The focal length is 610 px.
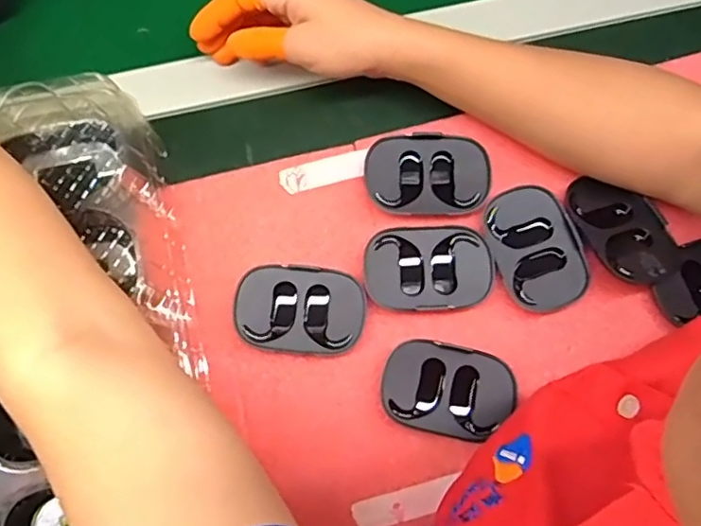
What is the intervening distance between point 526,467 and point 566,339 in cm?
15.9

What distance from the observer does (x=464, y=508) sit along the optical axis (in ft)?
0.931

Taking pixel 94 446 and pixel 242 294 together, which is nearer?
pixel 94 446

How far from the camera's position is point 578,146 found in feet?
1.365

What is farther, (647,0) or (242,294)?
(647,0)

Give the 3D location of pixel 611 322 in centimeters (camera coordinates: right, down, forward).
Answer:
(18.2, 4.1, 42.8)

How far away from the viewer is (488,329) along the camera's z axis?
428 mm

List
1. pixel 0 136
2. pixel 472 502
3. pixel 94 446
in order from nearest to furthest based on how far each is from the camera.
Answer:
1. pixel 94 446
2. pixel 472 502
3. pixel 0 136

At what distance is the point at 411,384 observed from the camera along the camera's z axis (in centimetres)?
40.7

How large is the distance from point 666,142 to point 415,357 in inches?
8.34

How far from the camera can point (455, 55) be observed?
1.350ft

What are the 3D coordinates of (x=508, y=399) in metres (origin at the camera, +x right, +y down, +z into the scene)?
(0.104, 0.090, 0.402)

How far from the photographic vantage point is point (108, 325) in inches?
11.66

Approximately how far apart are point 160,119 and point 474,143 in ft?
0.772

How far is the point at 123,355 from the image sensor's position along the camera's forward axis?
0.285 m

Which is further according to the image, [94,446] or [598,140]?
[598,140]

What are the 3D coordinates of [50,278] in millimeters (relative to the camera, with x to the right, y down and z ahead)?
(-145, 8, 295)

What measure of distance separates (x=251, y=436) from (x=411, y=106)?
0.262 m

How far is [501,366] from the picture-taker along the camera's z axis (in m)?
0.407

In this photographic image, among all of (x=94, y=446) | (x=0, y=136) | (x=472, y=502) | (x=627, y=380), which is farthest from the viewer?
(x=0, y=136)

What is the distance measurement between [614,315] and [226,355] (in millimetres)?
272

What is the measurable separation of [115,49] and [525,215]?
0.441 metres

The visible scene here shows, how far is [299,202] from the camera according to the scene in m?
0.445
